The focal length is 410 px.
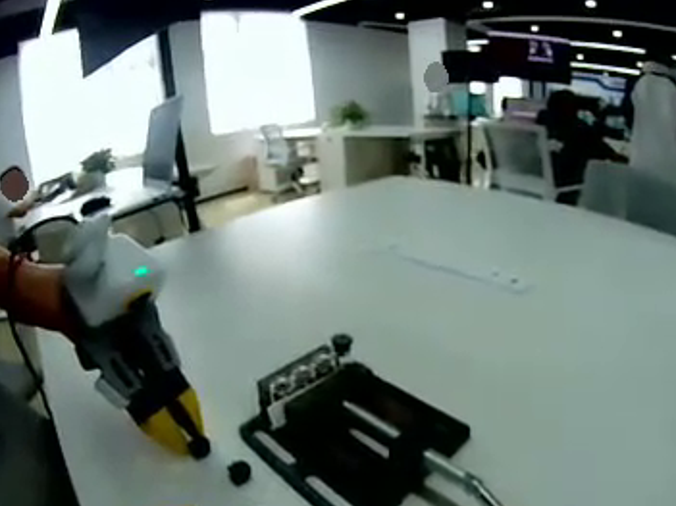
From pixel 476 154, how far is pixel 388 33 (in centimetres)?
290.8

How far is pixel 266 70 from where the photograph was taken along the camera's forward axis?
479.9cm

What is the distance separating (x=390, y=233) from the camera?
2.696ft

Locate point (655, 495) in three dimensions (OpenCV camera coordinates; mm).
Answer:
(253, 174, 205)

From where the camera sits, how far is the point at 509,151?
1986 mm

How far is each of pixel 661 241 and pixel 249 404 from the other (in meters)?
0.95

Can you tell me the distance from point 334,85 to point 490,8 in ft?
8.20

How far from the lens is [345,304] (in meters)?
0.55

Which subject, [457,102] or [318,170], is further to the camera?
[318,170]

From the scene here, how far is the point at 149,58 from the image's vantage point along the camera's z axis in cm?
385.3

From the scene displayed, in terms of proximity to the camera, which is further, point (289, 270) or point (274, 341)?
point (289, 270)

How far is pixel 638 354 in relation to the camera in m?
0.38

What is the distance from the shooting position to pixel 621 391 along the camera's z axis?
1.068 feet

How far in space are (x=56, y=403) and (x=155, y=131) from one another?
0.92 meters

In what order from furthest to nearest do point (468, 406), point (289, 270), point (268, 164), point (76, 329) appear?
point (268, 164), point (289, 270), point (468, 406), point (76, 329)

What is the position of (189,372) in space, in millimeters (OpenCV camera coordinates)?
(-166, 129, 421)

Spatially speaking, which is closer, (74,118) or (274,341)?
(274,341)

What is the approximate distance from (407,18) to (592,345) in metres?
6.42

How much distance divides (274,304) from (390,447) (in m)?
0.33

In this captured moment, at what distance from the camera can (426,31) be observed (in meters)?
5.26

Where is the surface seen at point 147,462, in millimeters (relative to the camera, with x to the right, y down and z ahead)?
(-168, 176, 293)

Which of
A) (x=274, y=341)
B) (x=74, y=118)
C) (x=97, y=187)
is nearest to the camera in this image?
(x=274, y=341)

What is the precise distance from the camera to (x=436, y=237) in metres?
0.78
